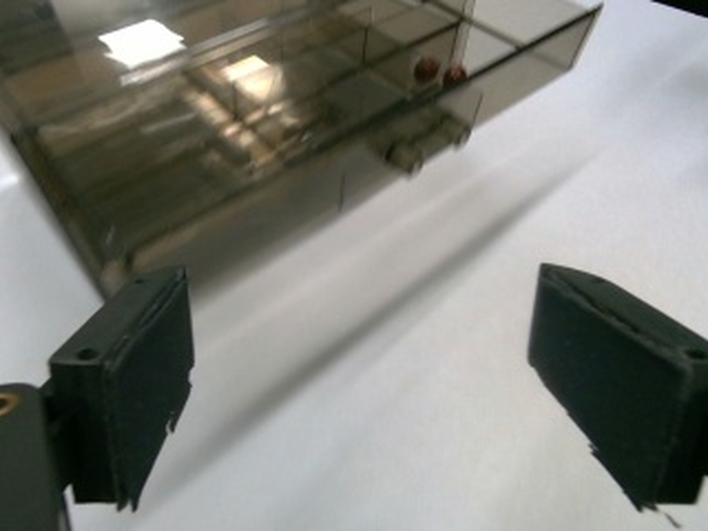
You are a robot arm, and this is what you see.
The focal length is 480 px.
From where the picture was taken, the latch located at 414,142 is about 16.8 cm away.
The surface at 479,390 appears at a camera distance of 20.4 cm.
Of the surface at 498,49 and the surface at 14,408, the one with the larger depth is the surface at 498,49.
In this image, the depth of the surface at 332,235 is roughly 25.4 cm.
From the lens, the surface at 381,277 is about 23.8 cm away.
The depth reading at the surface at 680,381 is 6.8 cm.
